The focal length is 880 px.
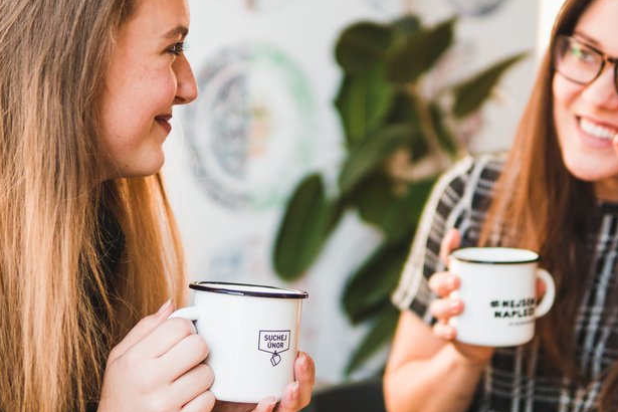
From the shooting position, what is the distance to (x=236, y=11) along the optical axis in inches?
90.2

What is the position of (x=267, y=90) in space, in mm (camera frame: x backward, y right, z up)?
(-2389, -112, 313)

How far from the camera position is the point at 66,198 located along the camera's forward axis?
851 millimetres

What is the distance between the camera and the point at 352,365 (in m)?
2.42

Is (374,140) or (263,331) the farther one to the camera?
(374,140)

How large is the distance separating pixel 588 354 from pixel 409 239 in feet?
3.76

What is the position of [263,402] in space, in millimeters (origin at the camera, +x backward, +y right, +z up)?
(-797, -41, -176)

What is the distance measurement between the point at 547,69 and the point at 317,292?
1.38 metres

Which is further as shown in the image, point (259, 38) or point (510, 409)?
point (259, 38)

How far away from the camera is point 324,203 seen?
2.43 metres

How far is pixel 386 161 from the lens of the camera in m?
2.45

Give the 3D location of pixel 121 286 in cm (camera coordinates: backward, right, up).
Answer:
(-106, -23, -10)

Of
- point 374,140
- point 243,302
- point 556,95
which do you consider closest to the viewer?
point 243,302

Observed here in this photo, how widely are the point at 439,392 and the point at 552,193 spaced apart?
342mm

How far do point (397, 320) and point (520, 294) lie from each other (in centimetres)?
136

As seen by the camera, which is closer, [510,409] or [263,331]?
[263,331]

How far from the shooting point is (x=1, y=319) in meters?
0.83

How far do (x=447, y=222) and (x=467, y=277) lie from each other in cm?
36

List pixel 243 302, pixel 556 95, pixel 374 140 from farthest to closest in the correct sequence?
pixel 374 140, pixel 556 95, pixel 243 302

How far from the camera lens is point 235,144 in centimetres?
234

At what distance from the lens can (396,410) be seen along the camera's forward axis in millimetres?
1360

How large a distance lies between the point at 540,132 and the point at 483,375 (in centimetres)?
39

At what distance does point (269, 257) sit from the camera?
8.03 feet
